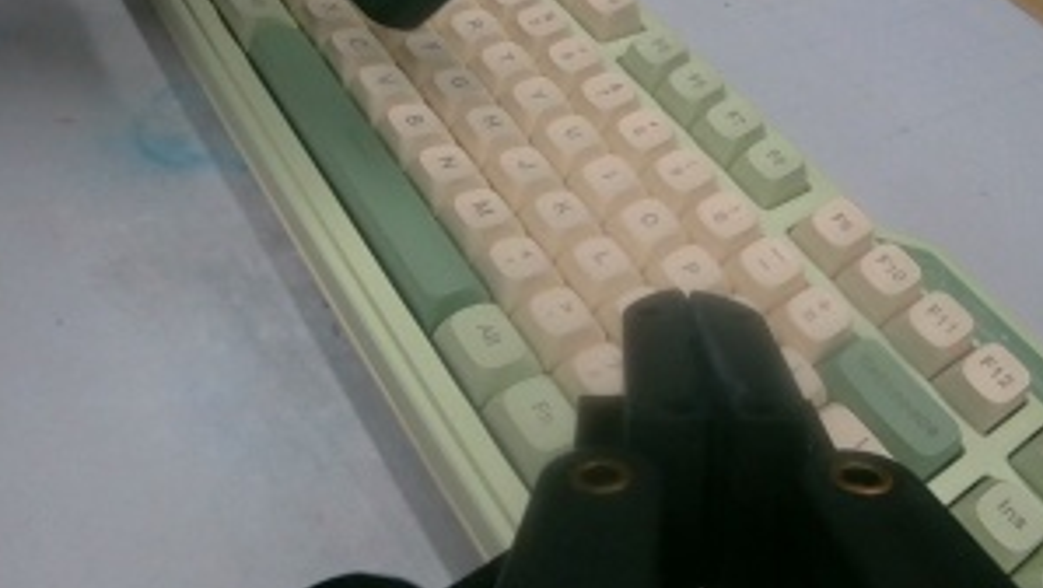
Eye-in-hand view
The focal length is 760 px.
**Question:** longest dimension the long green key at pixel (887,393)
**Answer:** Roughly 36 millimeters.

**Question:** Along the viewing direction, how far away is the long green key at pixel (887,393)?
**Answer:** Roughly 184 millimeters.

